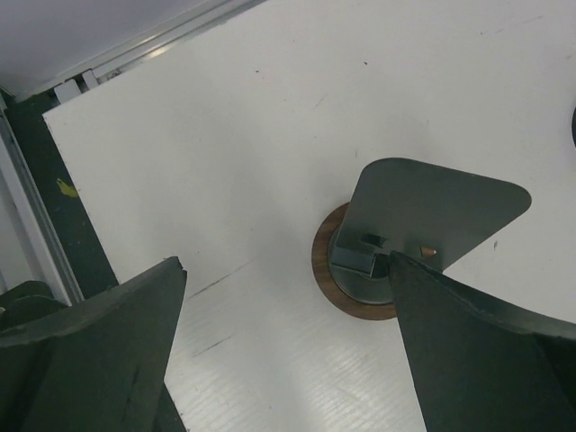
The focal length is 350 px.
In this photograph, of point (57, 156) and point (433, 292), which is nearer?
point (433, 292)

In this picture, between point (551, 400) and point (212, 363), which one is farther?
point (212, 363)

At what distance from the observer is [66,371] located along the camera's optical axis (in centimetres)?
7.1

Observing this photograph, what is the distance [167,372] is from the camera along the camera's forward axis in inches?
10.24

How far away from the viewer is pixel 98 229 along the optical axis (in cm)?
28.6

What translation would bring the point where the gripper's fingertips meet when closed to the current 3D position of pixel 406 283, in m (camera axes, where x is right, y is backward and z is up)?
(0.044, 0.021, -0.006)

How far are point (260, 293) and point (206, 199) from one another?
88 millimetres

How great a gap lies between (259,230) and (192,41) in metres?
0.188

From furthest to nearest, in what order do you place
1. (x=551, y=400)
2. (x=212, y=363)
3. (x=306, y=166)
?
1. (x=306, y=166)
2. (x=212, y=363)
3. (x=551, y=400)

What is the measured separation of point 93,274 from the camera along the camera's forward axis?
0.282m

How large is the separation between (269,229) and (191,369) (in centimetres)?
12.0

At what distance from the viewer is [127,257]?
0.917ft

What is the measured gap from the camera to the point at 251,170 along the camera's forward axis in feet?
0.956

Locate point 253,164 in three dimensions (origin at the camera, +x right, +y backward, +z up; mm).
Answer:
(-30, -292, 47)

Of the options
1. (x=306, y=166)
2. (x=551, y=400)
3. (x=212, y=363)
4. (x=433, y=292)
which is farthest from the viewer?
(x=306, y=166)

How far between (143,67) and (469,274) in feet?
1.075

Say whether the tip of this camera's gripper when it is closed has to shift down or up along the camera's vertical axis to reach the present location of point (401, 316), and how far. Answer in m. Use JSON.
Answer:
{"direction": "down", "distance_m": 0.019}

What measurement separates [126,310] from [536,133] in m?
0.334

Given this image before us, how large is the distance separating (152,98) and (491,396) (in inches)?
12.62

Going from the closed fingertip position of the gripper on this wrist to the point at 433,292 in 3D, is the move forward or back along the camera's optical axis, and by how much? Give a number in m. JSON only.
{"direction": "back", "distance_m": 0.046}

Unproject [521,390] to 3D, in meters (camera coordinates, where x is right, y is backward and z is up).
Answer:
(0.044, -0.065, -0.032)

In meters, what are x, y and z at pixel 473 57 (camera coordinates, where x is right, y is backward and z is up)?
(0.164, -0.308, 0.145)

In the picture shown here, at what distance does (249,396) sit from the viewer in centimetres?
25.5

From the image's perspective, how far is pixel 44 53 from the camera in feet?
1.114

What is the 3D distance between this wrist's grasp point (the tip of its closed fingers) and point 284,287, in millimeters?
126

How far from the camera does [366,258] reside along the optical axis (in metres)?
0.217
